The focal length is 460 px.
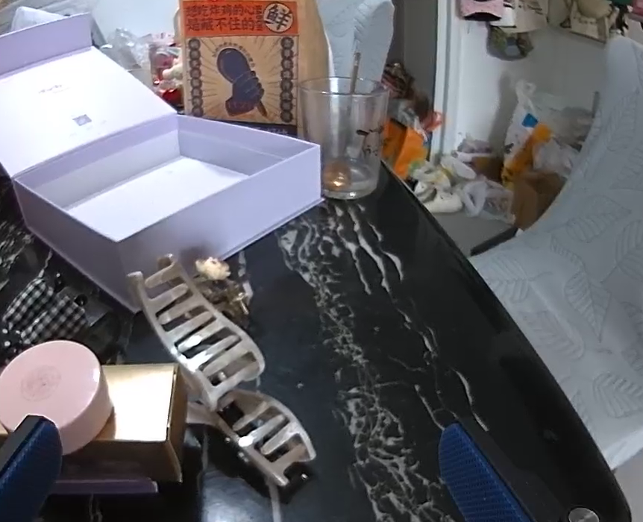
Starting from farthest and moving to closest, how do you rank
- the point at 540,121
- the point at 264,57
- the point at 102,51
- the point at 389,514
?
1. the point at 540,121
2. the point at 102,51
3. the point at 264,57
4. the point at 389,514

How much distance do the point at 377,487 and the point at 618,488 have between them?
14.0 cm

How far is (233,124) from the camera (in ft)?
1.686

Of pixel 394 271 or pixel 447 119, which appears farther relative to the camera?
pixel 447 119

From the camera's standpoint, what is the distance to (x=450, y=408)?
244mm

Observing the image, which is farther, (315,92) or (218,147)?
(218,147)

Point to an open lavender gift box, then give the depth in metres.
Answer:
(171, 193), 0.460 metres

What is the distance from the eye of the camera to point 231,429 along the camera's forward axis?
0.663 feet

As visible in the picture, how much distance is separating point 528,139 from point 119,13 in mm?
1747

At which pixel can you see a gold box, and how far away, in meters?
(127, 417), 0.170 meters

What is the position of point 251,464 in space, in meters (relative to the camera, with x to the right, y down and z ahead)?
(-0.033, 0.102, 0.211)

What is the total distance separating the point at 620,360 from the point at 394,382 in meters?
0.555

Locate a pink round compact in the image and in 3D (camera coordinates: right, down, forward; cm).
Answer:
[56, 391], at (-10.1, 5.0, 15.1)

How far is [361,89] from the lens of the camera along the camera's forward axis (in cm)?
45.1

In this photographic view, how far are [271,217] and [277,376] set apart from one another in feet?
0.555

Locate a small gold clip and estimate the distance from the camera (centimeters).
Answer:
(220, 282), 29.8 centimeters

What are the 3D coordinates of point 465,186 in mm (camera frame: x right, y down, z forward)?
(677, -348, 2051)

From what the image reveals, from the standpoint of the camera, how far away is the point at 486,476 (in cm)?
8.6

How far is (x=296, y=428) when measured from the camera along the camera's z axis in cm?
20.5

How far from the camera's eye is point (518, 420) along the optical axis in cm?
23.5

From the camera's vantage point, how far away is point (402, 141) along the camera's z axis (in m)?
2.056
